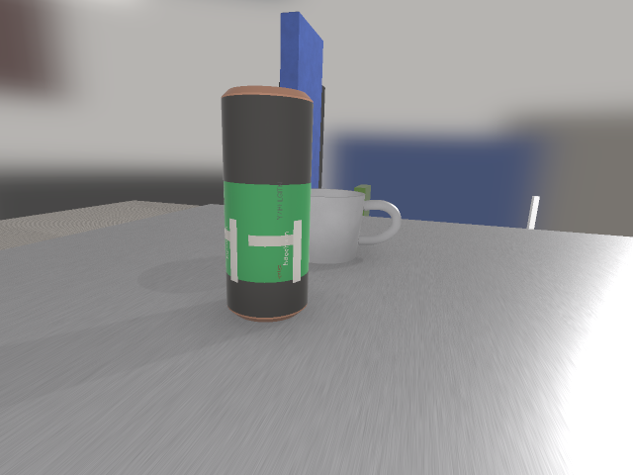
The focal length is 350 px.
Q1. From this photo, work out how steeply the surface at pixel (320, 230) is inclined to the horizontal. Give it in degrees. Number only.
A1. 85

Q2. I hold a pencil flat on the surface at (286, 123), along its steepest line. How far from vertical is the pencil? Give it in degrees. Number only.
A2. 0

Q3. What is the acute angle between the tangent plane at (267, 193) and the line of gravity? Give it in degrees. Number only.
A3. 0

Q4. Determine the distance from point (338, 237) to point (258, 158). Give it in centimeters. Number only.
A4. 15.4

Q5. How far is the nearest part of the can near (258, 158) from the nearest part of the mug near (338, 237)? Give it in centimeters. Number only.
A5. 7.2

